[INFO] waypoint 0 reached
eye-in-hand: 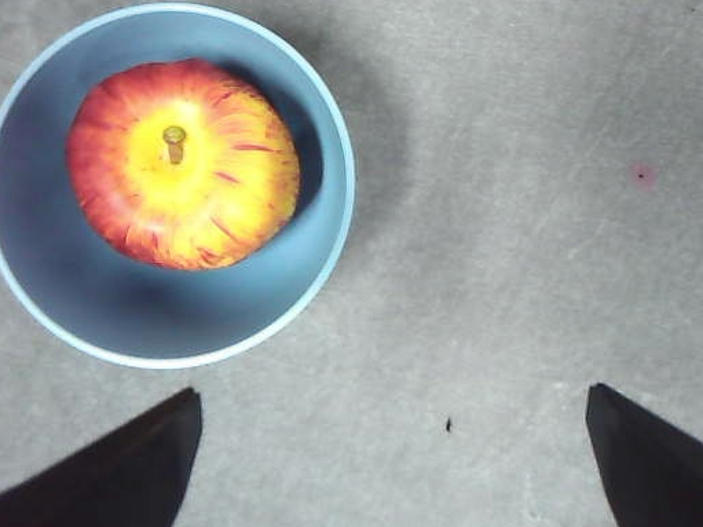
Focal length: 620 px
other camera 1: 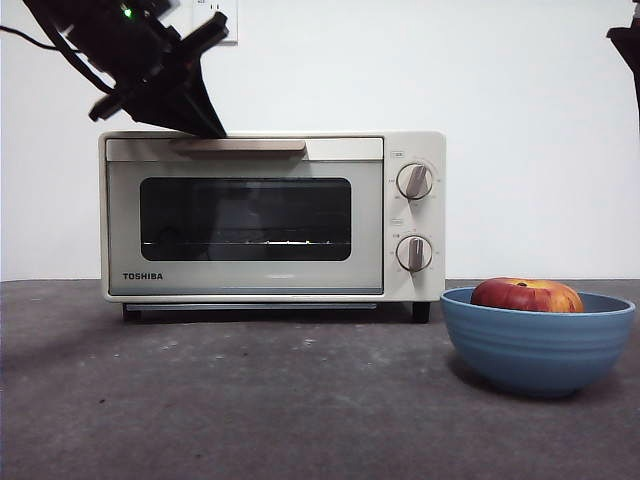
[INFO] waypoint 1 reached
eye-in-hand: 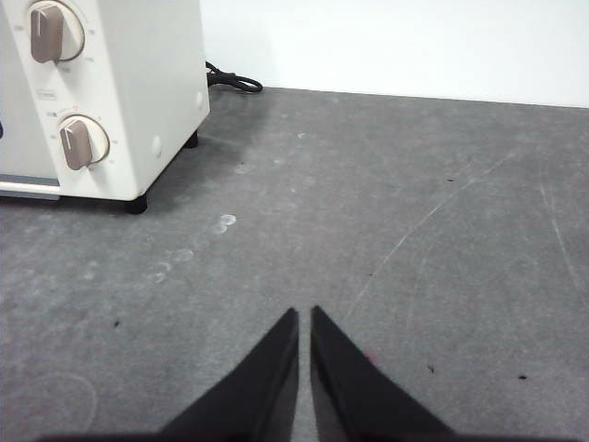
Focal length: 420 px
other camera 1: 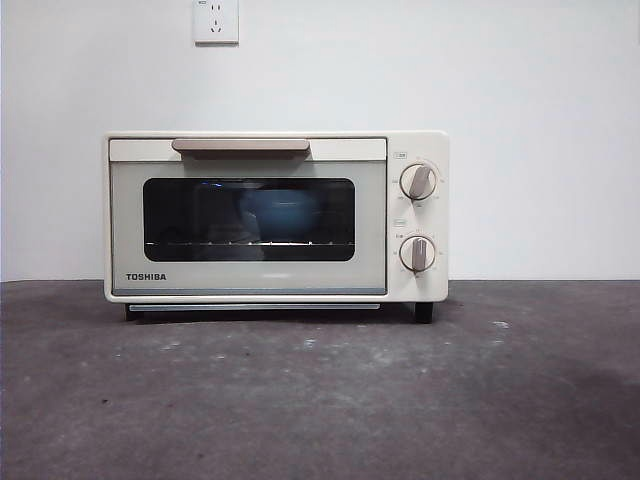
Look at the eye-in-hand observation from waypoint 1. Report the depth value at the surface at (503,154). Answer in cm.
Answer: 50.0 cm
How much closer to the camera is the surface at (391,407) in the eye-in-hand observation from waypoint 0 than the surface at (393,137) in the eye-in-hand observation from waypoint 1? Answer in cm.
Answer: 28.0 cm
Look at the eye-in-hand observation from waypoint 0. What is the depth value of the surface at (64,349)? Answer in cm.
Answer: 26.2 cm
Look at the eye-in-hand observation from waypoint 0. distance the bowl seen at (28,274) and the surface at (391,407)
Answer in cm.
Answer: 14.0 cm
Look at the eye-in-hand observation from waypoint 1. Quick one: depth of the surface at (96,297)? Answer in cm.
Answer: 28.7 cm
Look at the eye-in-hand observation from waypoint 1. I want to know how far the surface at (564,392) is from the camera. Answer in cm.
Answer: 23.4 cm
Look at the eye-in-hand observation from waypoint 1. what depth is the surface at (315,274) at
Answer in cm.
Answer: 31.2 cm
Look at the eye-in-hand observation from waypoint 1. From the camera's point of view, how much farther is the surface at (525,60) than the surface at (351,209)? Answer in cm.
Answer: 23.7 cm
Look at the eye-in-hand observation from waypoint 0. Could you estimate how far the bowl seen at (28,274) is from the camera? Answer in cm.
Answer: 20.9 cm
